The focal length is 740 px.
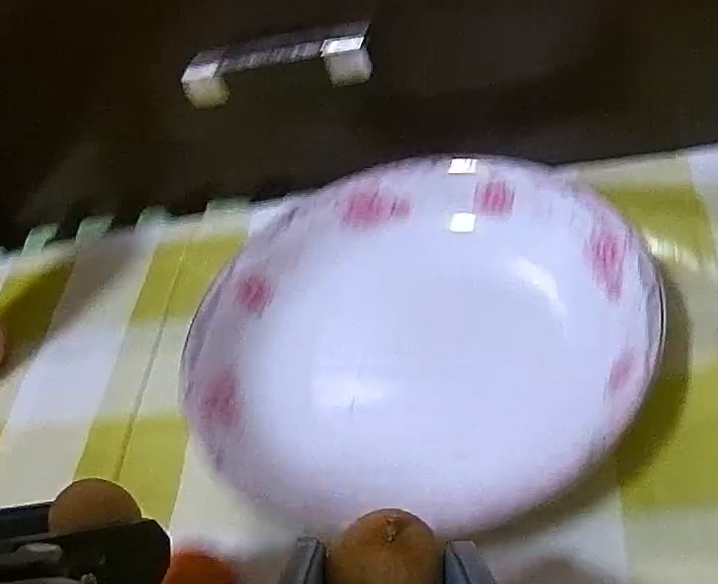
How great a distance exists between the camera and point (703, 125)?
0.325m

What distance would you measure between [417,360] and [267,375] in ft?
0.203

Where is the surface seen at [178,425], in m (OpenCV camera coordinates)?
(-0.078, 0.056, 0.309)

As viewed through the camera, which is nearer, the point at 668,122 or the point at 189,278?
the point at 668,122

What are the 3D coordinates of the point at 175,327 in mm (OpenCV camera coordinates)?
(-90, 16, 354)

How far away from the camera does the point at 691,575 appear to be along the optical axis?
20.6cm

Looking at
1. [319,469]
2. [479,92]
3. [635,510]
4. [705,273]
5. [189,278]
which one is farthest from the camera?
[189,278]

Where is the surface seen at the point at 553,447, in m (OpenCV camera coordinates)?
(0.066, 0.052, 0.240)

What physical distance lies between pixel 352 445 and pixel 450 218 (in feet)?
0.388

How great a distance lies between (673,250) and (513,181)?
76 millimetres

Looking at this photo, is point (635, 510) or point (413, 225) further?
point (413, 225)

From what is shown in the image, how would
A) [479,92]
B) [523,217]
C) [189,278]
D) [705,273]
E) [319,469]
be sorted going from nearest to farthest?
[319,469]
[705,273]
[523,217]
[479,92]
[189,278]

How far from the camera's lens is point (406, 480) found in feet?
0.833

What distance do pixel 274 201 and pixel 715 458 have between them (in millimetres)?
263

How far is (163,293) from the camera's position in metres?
0.374

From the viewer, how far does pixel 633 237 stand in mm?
270

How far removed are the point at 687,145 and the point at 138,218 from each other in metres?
0.308

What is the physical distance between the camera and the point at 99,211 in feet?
1.442

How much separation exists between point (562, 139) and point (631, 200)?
0.047 m

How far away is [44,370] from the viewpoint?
35.8 cm

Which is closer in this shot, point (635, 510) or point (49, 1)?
point (635, 510)

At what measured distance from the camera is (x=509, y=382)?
0.273 metres

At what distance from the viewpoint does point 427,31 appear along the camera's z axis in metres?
0.326
